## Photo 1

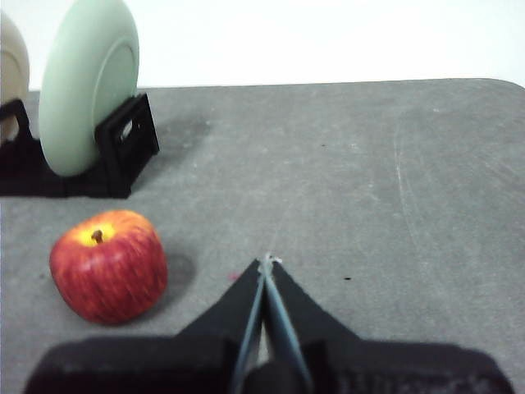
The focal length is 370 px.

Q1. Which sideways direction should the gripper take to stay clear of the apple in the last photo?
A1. right

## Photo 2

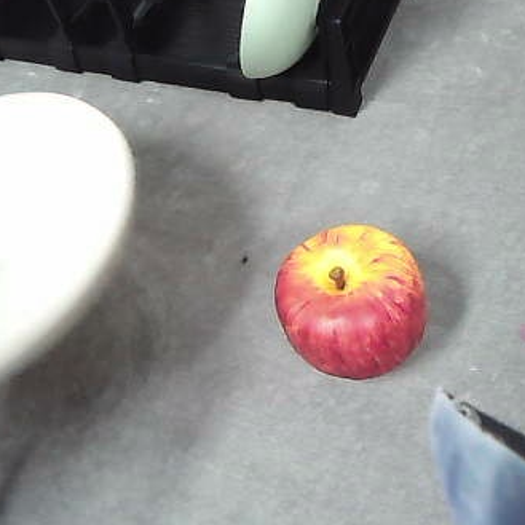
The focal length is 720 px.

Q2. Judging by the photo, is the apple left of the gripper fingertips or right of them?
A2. right

